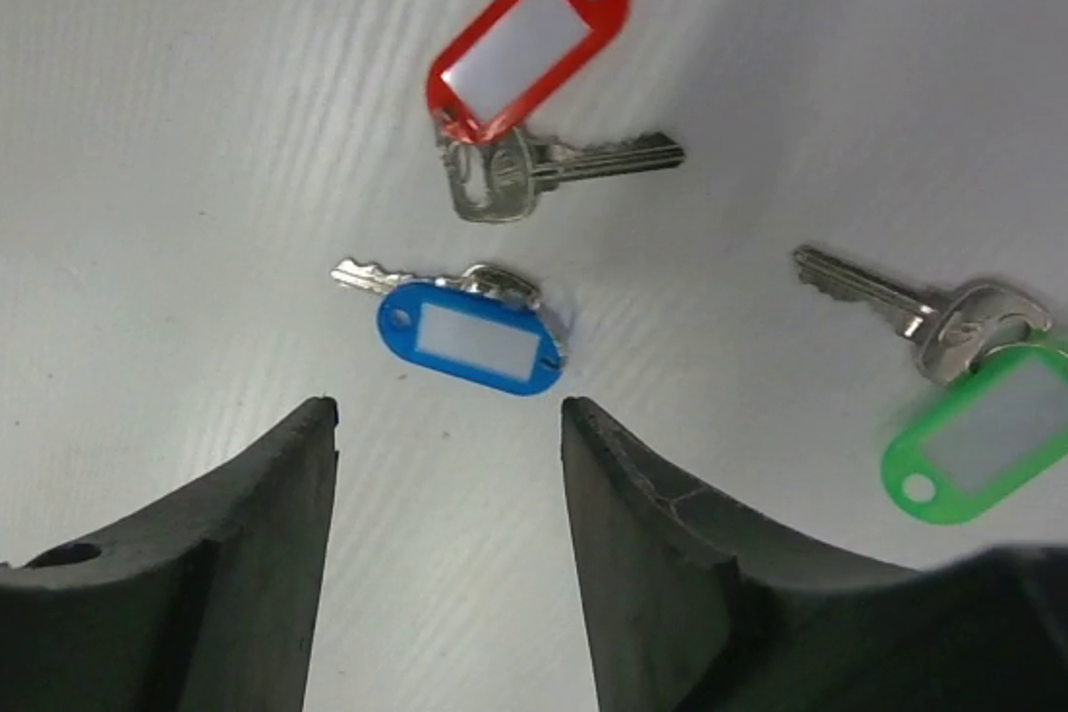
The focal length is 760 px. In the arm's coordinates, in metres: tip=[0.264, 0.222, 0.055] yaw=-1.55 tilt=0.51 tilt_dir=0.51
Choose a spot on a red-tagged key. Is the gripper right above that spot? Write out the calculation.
Red-tagged key: pixel (563, 8)
Spot straight below the gripper: (494, 321)
Gap right in the image: about 0.013 m
Gap up in the image: about 0.073 m
Image right, in the arm's axes = (cos(yaw), sin(yaw)) = (cos(-1.55), sin(-1.55)) = (0.021, -1.000)
Image up, in the arm's axes = (-sin(yaw), cos(yaw)) = (1.000, 0.021)
Move = gap right * image right + gap up * image up = 0.013 * (0.021, -1.000) + 0.073 * (1.000, 0.021) = (0.073, -0.011) m
Target = tip + move = (0.264, 0.222) + (0.073, -0.011) = (0.337, 0.211) m
Distance to move = sqrt(0.073^2 + (-0.011)^2) = 0.074 m
Lined up (within 0.02 m)? 0.074 >= 0.02, so no
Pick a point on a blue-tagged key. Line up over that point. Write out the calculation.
Blue-tagged key: pixel (482, 327)
Spot straight below the gripper: (494, 321)
Gap right in the image: about -0.003 m
Gap up in the image: about -0.003 m
Image right, in the arm's axes = (cos(yaw), sin(yaw)) = (cos(-1.55), sin(-1.55)) = (0.021, -1.000)
Image up, in the arm's axes = (-sin(yaw), cos(yaw)) = (1.000, 0.021)
Move = gap right * image right + gap up * image up = -0.003 * (0.021, -1.000) + (-0.003) * (1.000, 0.021) = (-0.003, 0.003) m
Target = tip + move = (0.264, 0.222) + (-0.003, 0.003) = (0.261, 0.225) m
Distance to move = sqrt((-0.003)^2 + 0.003^2) = 0.004 m
Lined up before the move (within 0.02 m)? 0.004 < 0.02, so yes
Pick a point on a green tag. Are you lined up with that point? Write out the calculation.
Green tag: pixel (1003, 424)
Spot straight below the gripper: (494, 321)
Gap right in the image: about 0.112 m
Gap up in the image: about -0.006 m
Image right, in the arm's axes = (cos(yaw), sin(yaw)) = (cos(-1.55), sin(-1.55)) = (0.021, -1.000)
Image up, in the arm's axes = (-sin(yaw), cos(yaw)) = (1.000, 0.021)
Move = gap right * image right + gap up * image up = 0.112 * (0.021, -1.000) + (-0.006) * (1.000, 0.021) = (-0.004, -0.112) m
Target = tip + move = (0.264, 0.222) + (-0.004, -0.112) = (0.260, 0.110) m
Distance to move = sqrt((-0.004)^2 + (-0.112)^2) = 0.112 m
Lined up (within 0.02 m)? 0.112 >= 0.02, so no
